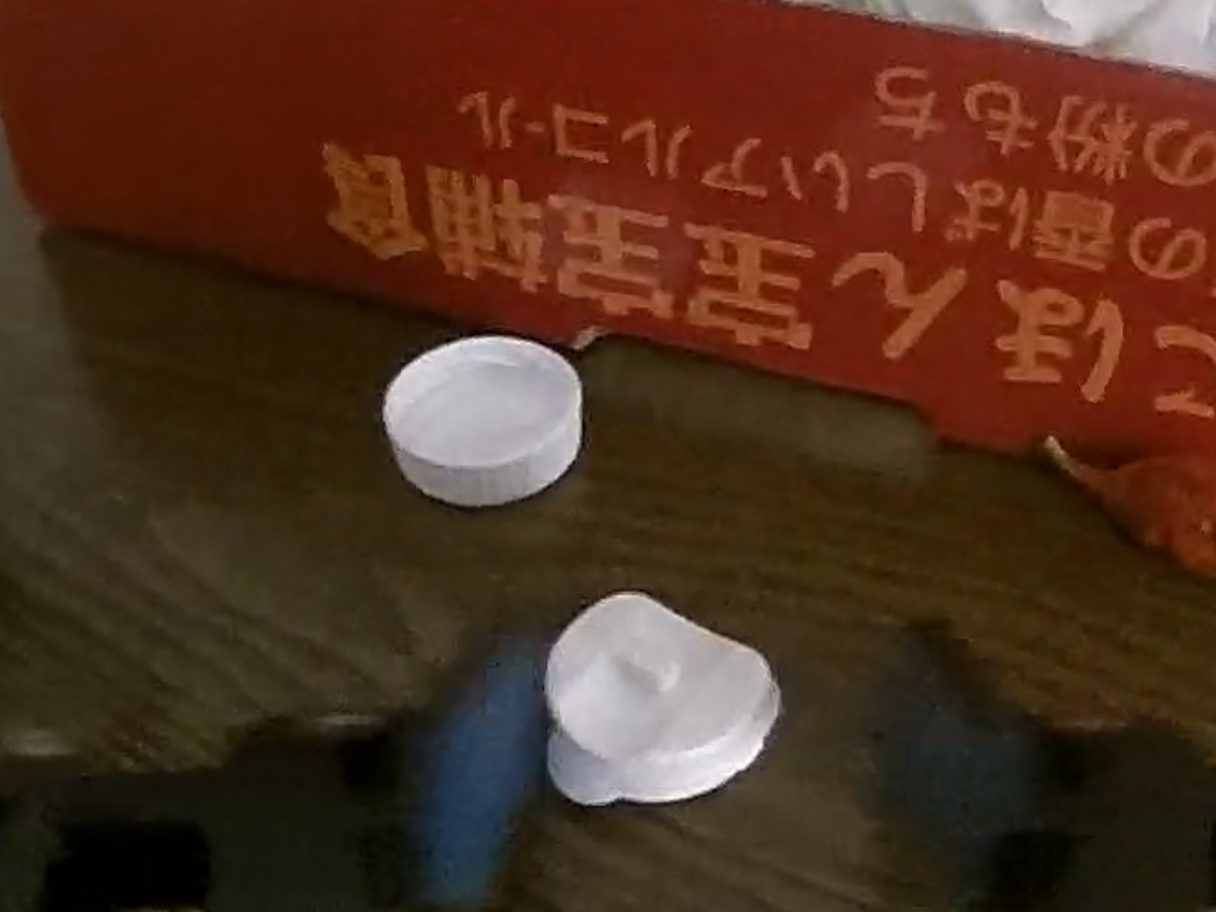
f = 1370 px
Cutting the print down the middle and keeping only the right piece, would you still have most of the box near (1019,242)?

Yes

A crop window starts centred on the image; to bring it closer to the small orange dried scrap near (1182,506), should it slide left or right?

Right

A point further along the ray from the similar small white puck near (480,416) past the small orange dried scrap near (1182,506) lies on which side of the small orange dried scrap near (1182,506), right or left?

Right

